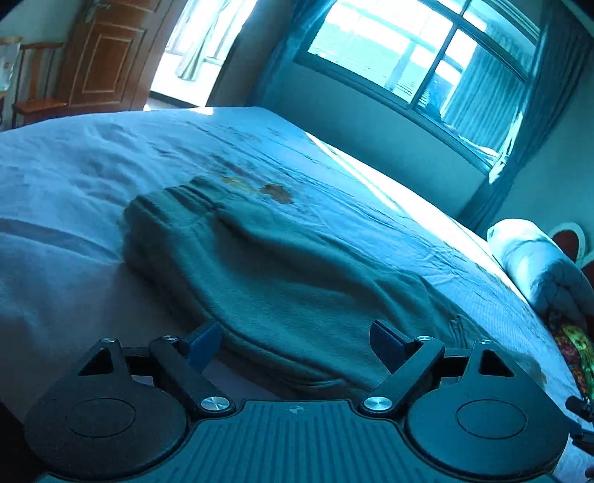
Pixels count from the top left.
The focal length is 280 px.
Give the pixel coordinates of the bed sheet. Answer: 74,177
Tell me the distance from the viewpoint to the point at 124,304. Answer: 6.0 inches
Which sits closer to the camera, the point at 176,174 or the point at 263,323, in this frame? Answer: the point at 263,323
